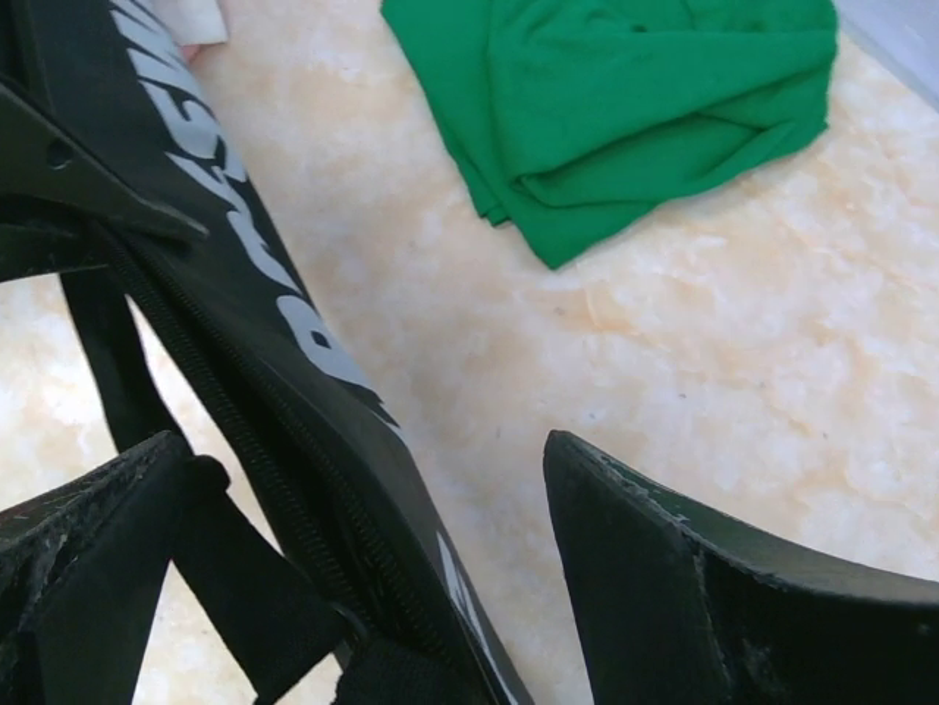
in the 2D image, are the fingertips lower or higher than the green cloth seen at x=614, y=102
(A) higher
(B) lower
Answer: B
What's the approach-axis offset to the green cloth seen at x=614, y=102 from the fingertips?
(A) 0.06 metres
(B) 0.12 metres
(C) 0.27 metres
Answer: C
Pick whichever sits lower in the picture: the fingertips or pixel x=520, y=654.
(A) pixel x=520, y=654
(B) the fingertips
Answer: A
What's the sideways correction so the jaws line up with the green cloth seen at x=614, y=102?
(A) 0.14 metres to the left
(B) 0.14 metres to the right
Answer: B
